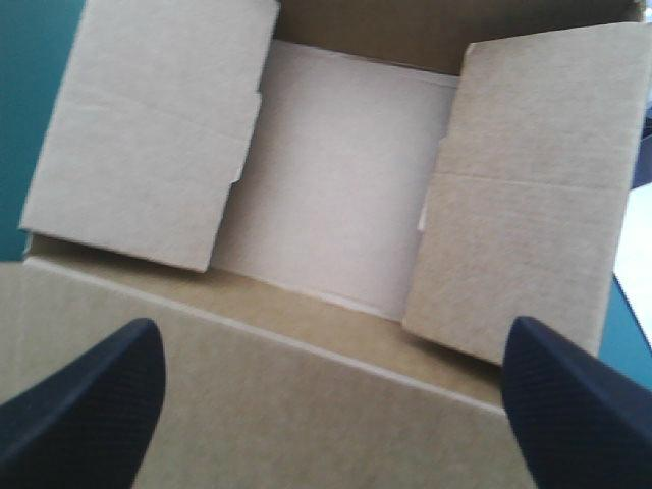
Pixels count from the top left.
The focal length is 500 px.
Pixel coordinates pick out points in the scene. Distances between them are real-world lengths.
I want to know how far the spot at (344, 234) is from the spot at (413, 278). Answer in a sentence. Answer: Taking depth into account, the spot at (344, 234) and the spot at (413, 278) are 73 mm apart.
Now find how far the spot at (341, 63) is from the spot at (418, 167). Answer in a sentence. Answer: The spot at (418, 167) and the spot at (341, 63) sit about 95 mm from each other.
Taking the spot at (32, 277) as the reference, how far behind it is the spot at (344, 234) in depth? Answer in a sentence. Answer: The depth of the spot at (344, 234) exceeds that of the spot at (32, 277) by 69 mm.
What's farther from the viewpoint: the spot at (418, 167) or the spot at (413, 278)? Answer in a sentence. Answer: Depth comparison of the spot at (418, 167) and the spot at (413, 278): the farther is the spot at (418, 167).
